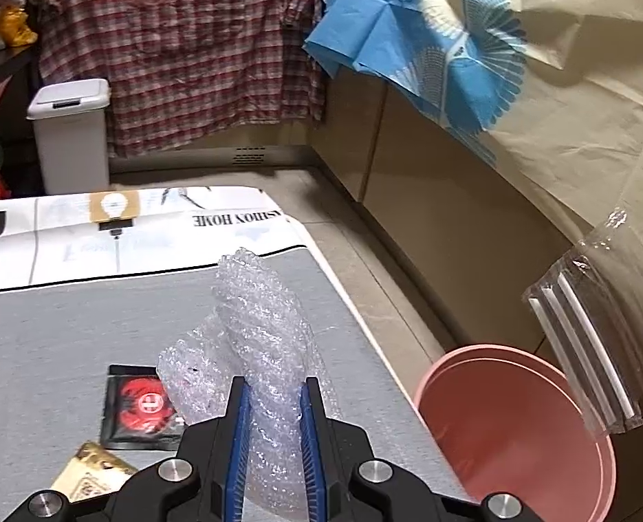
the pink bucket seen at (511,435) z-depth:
48 centimetres.
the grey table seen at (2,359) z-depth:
27 centimetres.
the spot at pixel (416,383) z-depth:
75 centimetres.
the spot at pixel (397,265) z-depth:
104 centimetres.
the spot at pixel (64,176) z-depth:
86 centimetres.
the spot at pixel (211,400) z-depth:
14 centimetres.
